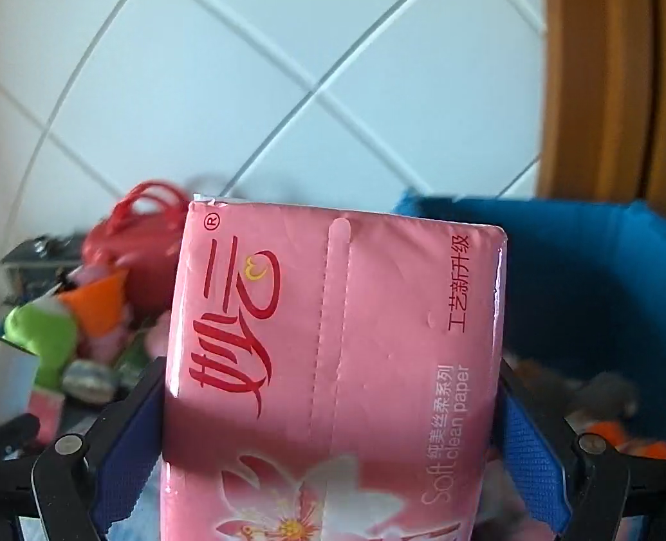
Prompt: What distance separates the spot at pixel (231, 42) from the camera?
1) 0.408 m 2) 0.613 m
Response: 2) 0.613 m

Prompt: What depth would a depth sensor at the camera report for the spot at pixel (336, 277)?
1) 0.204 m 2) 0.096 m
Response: 2) 0.096 m

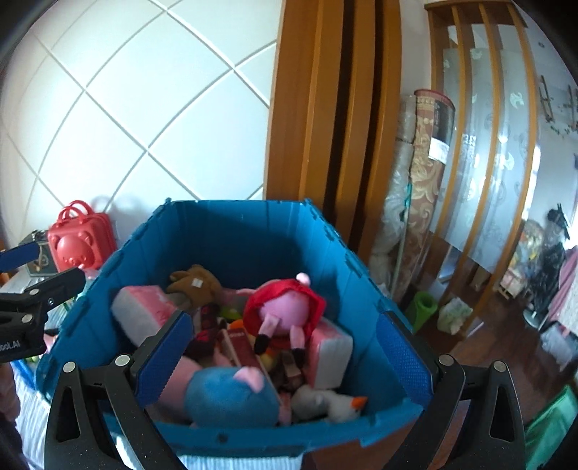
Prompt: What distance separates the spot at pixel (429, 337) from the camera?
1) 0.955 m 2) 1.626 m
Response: 1) 0.955 m

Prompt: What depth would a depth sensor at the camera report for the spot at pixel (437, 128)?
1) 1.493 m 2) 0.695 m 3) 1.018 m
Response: 2) 0.695 m

